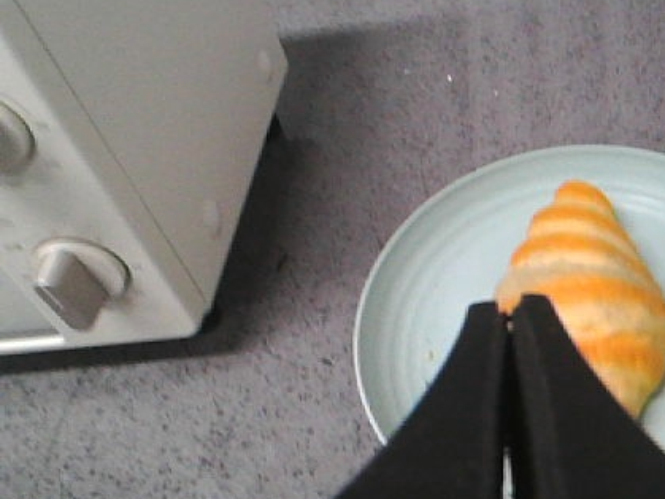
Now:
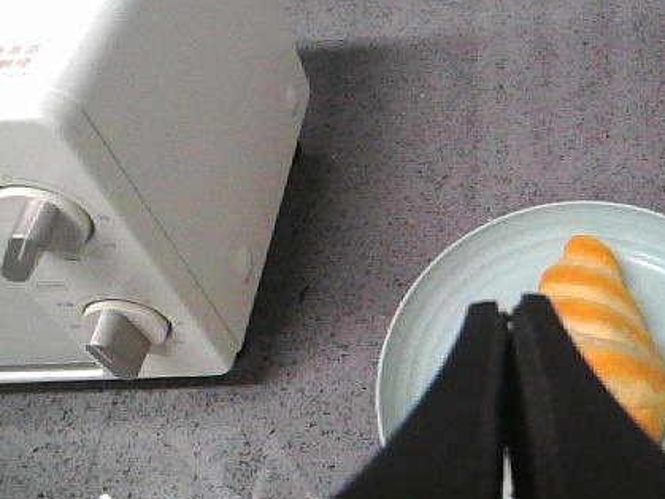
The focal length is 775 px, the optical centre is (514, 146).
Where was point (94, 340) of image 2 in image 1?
[41, 279]
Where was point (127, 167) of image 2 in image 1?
[69, 78]
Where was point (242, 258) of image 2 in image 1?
[209, 212]
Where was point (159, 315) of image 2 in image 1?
[115, 258]
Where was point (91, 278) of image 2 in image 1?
[38, 211]
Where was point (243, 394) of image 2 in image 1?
[216, 364]
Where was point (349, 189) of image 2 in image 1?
[331, 162]
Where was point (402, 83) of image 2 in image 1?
[385, 62]
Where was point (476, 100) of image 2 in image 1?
[462, 72]
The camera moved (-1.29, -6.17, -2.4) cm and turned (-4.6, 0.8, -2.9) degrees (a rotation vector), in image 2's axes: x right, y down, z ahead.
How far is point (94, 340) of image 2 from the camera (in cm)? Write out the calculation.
Match in image 1: (41, 279)
Lens distortion: small
With the camera's turn undone = (41, 279) rotated by (4.6, -0.8, 2.9) degrees = (26, 192)
Shift in y = 192 - 340 = -148 px
Pixels from centre = 192 - 146 = 46 px
Depth = (focal length * move down - pixels from centre * move ahead) / shift = (775 * (-6.17) - 46 * (-2.4)) / (-148) = (-4781.75 - (-110.4)) / (-148) = -4671.35 / (-148) = 31.6 cm
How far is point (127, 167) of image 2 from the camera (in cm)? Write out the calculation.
Match in image 1: (69, 78)
Lens distortion: small
With the camera's turn undone = (69, 78) rotated by (4.6, -0.8, 2.9) degrees = (55, -9)
Shift in y = -9 - 167 = -176 px
Pixels from centre = -9 - 146 = -155 px
Depth = (focal length * move down - pixels from centre * move ahead) / shift = (775 * (-6.17) - (-155) * (-2.4)) / (-176) = (-4781.75 - 372) / (-176) = -5153.75 / (-176) = 29.3 cm
